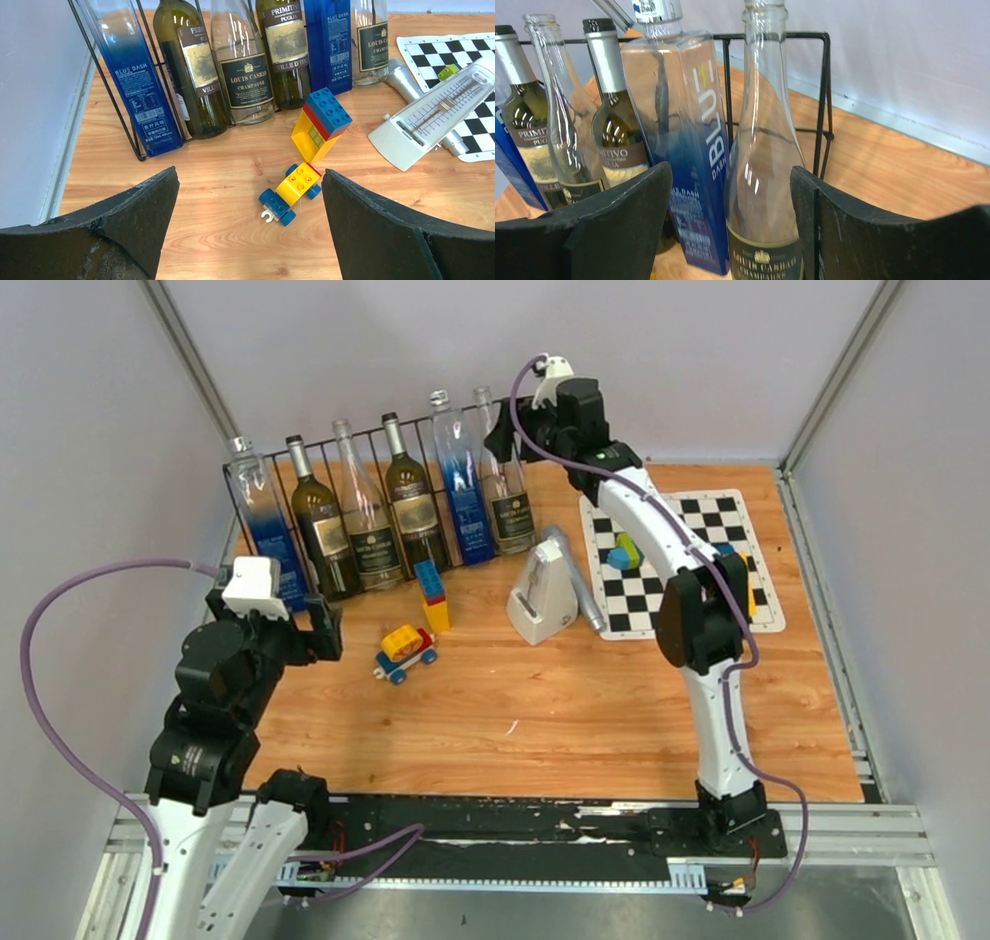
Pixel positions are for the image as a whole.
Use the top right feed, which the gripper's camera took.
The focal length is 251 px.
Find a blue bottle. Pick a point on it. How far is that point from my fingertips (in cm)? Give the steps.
Where the fingertips would meet: at (730, 168), depth: about 14.9 cm
Blue bottle: at (694, 146), depth: about 21.7 cm
Forward = object depth - fingertip depth = 21.7 - 14.9 = 6.8 cm
Right of the fingertips: about -3.4 cm
Down from the fingertips: about -1.1 cm
Distance = sqrt(forward^2 + right^2 + down^2) = sqrt(6.8^2 + (-3.4)^2 + (-1.1)^2) = 7.7 cm
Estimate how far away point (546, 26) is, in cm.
26.7
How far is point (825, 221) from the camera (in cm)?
8.5
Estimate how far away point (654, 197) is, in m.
0.120
